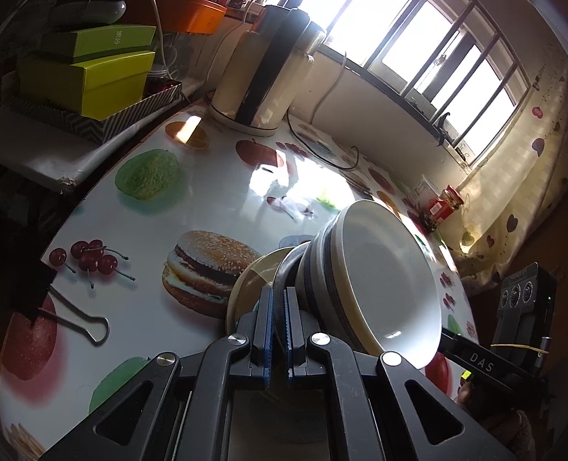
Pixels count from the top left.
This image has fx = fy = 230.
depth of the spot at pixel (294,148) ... 16.8 in
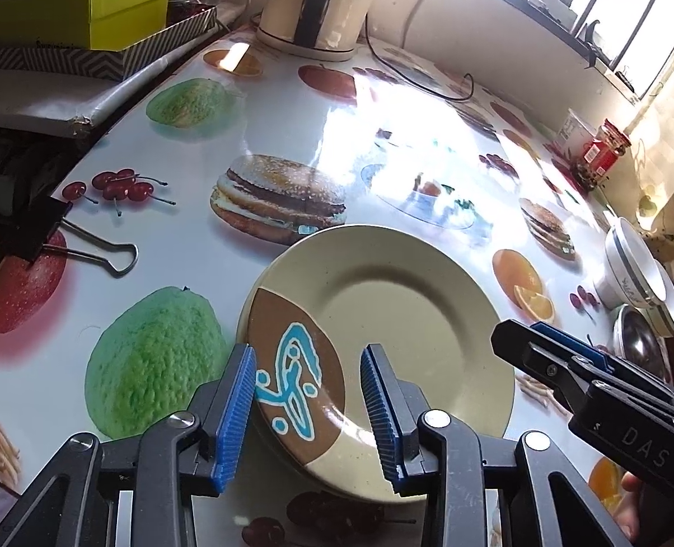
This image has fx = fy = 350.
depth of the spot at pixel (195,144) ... 9.4 in
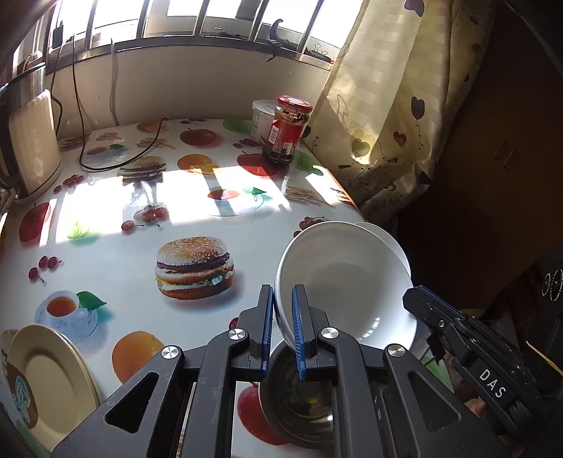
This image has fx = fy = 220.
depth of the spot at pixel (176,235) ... 10.0 in
